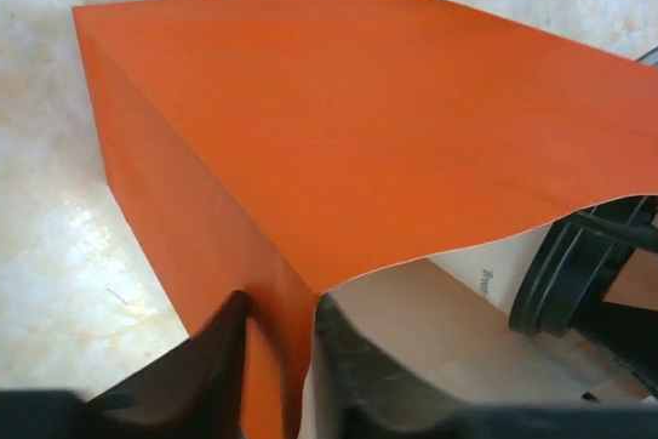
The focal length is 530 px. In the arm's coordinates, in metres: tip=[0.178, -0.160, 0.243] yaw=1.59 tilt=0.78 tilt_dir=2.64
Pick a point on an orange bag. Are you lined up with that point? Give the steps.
Orange bag: at (354, 127)
Going straight down, the gripper lands at: (127, 198)
Offset right in the image ≈ 0.032 m
Offset up in the image ≈ 0.048 m
Image right, in the arm's axes = (cos(yaw), sin(yaw)) = (cos(1.59), sin(1.59)) = (-0.019, 1.000)
Image up, in the arm's axes = (-sin(yaw), cos(yaw)) = (-1.000, -0.019)
Move = offset right × image right + offset up × image up = 0.032 × (-0.019, 1.000) + 0.048 × (-1.000, -0.019) = (-0.049, 0.031) m
New position = tip + move = (0.178, -0.160) + (-0.049, 0.031) = (0.129, -0.129) m
Distance to move = √((-0.049)² + 0.031²) = 0.058 m
Lined up (within 0.02 m)? 0.058 ≥ 0.02, so no
